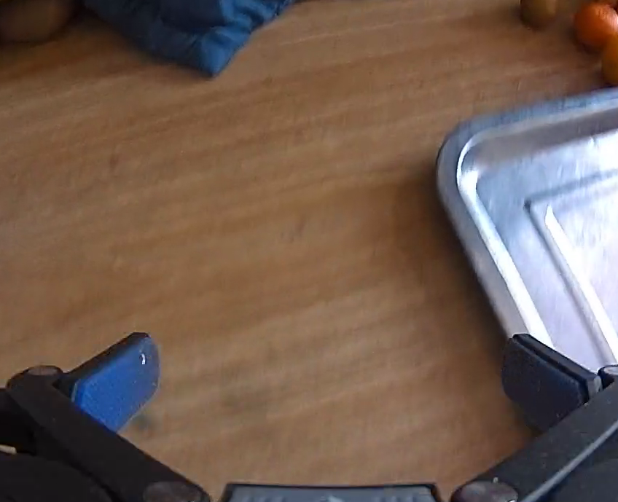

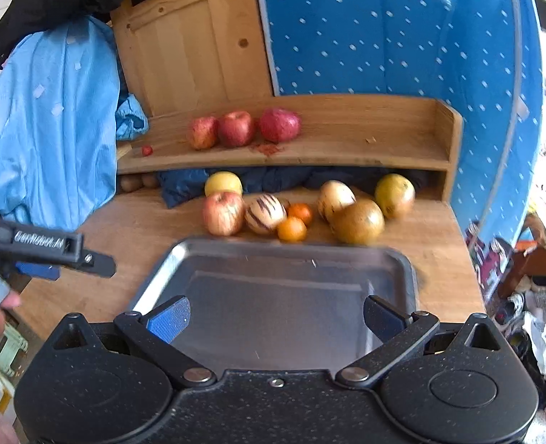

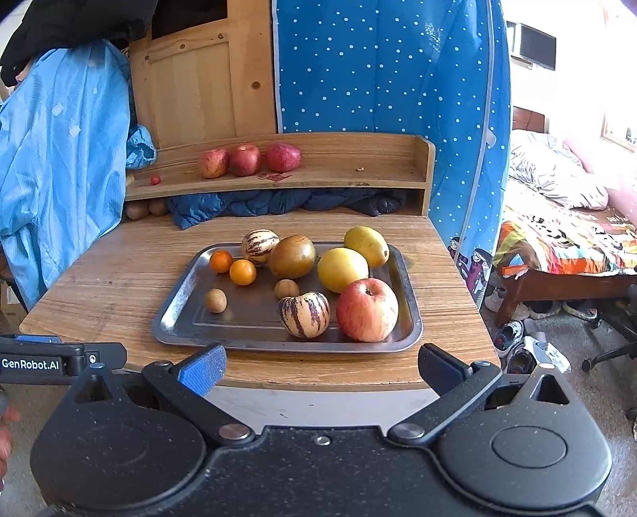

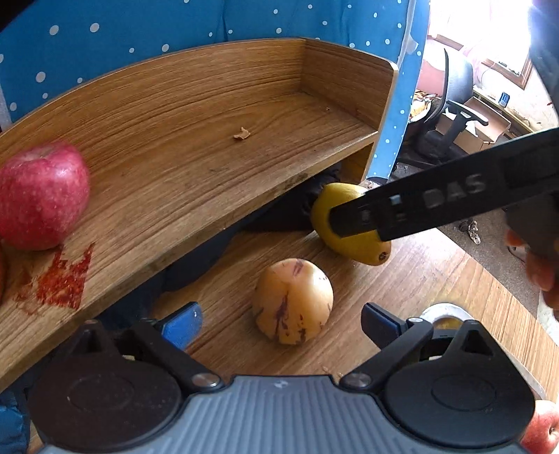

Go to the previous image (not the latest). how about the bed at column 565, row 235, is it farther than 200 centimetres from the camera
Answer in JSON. {"value": false}
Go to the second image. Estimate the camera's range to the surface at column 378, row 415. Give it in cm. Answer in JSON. {"value_cm": 4.1}
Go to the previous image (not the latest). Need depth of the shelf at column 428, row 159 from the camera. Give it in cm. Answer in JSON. {"value_cm": 47.6}
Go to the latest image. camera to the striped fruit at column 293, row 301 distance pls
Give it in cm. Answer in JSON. {"value_cm": 13.2}
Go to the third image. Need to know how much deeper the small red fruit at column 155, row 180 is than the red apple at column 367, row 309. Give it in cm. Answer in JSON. {"value_cm": 29.4}
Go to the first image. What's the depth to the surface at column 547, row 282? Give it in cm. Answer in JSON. {"value_cm": 22.8}
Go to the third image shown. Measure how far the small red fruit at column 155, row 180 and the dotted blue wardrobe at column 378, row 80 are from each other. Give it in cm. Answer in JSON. {"value_cm": 51.6}
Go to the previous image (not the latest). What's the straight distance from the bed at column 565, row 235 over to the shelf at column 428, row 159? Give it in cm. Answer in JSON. {"value_cm": 120.8}
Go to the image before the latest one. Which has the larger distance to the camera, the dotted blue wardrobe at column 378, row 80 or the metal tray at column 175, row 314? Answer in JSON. {"value": "dotted blue wardrobe"}
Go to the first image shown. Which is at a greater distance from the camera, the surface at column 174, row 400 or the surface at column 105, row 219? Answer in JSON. {"value": "surface at column 105, row 219"}
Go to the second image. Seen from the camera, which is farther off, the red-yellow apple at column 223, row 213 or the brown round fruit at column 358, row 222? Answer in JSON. {"value": "red-yellow apple"}
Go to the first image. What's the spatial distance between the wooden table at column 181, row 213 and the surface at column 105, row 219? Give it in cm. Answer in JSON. {"value_cm": 3.7}
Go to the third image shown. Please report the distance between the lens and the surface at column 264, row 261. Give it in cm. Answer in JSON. {"value_cm": 39.6}
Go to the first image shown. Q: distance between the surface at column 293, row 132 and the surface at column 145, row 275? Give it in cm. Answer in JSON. {"value_cm": 10.1}
